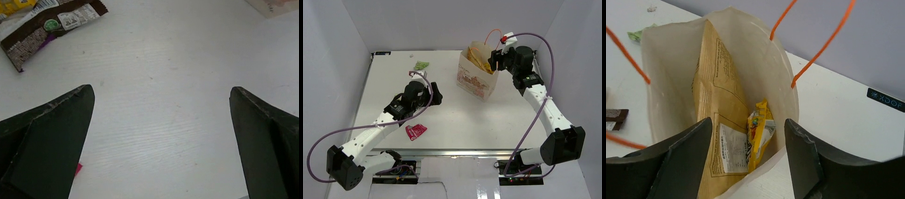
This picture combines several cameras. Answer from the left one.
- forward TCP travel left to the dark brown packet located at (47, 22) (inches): 5.0
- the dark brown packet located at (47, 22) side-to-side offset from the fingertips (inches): left: 5.1
